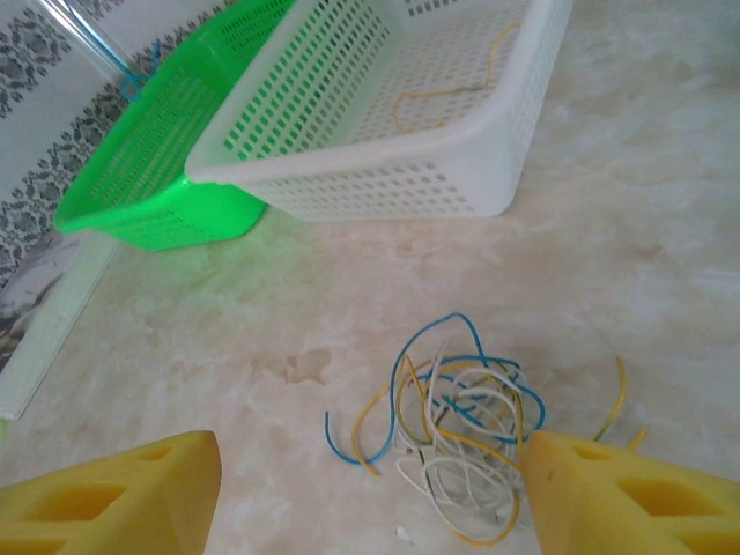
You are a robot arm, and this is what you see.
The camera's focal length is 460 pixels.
Question: Could you check if the white basket @ (306, 135) is to the left or right of the green basket @ (142, 213) in this image?
Answer: Right

Question: which way vertically in the image should the gripper go to back away from the white basket @ (306, 135), down or up?
Answer: Down

